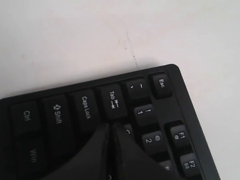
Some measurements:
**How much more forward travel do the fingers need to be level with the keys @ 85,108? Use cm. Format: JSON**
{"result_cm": 2.1}

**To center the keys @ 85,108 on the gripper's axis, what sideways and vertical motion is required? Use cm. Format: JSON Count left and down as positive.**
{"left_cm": 1.6, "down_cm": -1.6}

